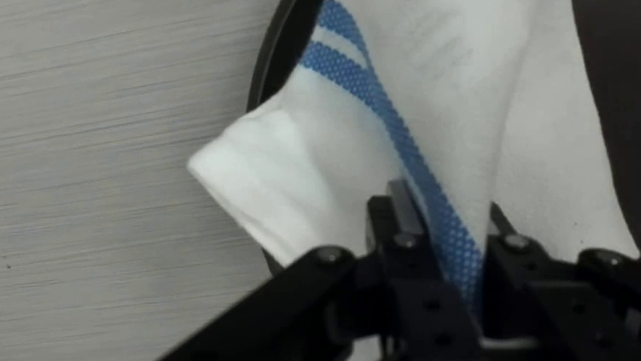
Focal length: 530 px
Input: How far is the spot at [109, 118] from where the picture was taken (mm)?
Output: ~328 mm
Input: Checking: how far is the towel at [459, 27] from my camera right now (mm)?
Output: ~143 mm
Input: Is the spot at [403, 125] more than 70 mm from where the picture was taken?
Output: Yes
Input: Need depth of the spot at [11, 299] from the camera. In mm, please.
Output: ~377 mm
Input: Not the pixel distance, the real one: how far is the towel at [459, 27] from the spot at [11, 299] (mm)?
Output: ~365 mm
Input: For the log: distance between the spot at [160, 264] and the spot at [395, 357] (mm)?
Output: ~286 mm
